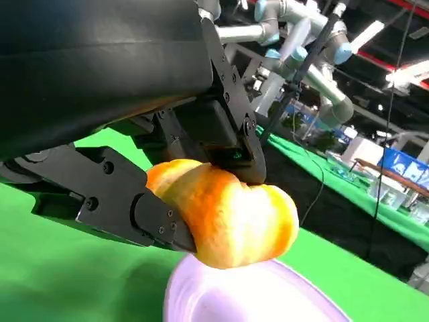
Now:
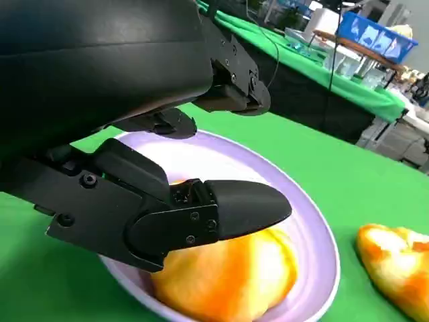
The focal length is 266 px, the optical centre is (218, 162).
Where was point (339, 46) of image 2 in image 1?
[383, 177]
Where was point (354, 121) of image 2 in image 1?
[405, 256]
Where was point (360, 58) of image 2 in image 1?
[404, 190]
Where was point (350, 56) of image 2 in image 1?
[396, 188]
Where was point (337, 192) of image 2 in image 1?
out of view
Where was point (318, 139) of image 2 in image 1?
[371, 274]
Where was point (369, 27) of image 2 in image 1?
[412, 163]
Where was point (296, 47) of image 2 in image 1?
[340, 172]
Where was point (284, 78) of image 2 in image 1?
[328, 200]
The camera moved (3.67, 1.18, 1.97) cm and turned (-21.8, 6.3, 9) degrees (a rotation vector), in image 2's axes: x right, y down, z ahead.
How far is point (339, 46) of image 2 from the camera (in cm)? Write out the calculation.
Same point in image 1: (383, 177)
Lens distortion: small
Without the rotation = (383, 177) rotated by (21.8, -6.3, -9) degrees = (347, 50)
Parallax in x = 347 - 339 = 8 px, too small to triangulate
Depth ≈ 82.7 cm
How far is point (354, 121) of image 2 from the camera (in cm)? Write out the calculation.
Same point in image 1: (405, 256)
Lens distortion: small
Without the rotation = (405, 256) rotated by (21.8, -6.3, -9) degrees = (362, 124)
Parallax in x = 362 - 354 = 8 px, too small to triangulate
Depth ≈ 85.5 cm
